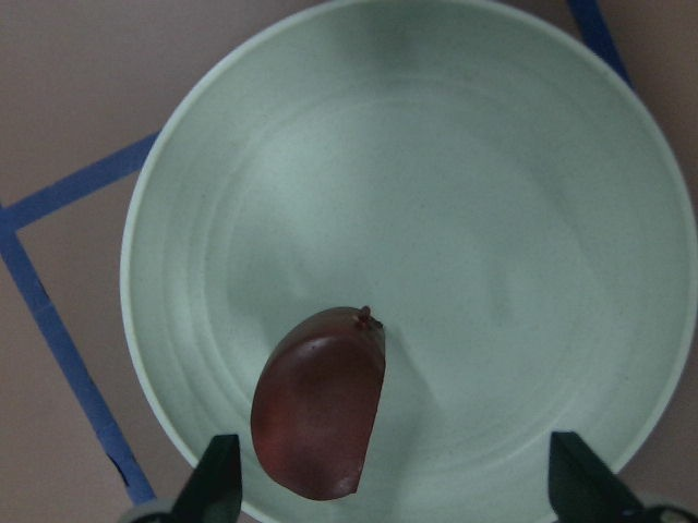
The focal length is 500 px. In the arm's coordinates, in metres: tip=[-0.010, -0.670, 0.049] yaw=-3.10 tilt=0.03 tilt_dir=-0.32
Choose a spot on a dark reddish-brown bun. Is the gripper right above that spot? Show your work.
Dark reddish-brown bun: at (320, 404)
Where the gripper would land: (386, 398)
Error right in the picture ≈ -0.022 m
Error up in the picture ≈ 0.012 m
Picture right, in the arm's axes = (cos(yaw), sin(yaw)) = (cos(-3.10), sin(-3.10)) = (-0.999, -0.042)
Picture up, in the arm's axes = (-sin(yaw), cos(yaw)) = (0.042, -0.999)
Move = error right * picture right + error up * picture up = -0.022 * (-0.999, -0.042) + 0.012 * (0.042, -0.999) = (0.022, -0.011) m
Target = tip + move = (-0.010, -0.670) + (0.022, -0.011) = (0.012, -0.681) m
Length of the move = sqrt(0.022^2 + (-0.011)^2) = 0.025 m
Lined up (within 0.02 m)? 0.025 >= 0.02, so no
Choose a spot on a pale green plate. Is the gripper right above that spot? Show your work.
Pale green plate: at (437, 196)
Where the gripper would land: (386, 398)
Error right in the picture ≈ 0.020 m
Error up in the picture ≈ 0.079 m
Picture right, in the arm's axes = (cos(yaw), sin(yaw)) = (cos(-3.10), sin(-3.10)) = (-0.999, -0.042)
Picture up, in the arm's axes = (-sin(yaw), cos(yaw)) = (0.042, -0.999)
Move = error right * picture right + error up * picture up = 0.020 * (-0.999, -0.042) + 0.079 * (0.042, -0.999) = (-0.017, -0.080) m
Target = tip + move = (-0.010, -0.670) + (-0.017, -0.080) = (-0.027, -0.750) m
Length of the move = sqrt((-0.017)^2 + (-0.080)^2) = 0.082 m
Lined up (within 0.02 m)? 0.082 >= 0.02, so no
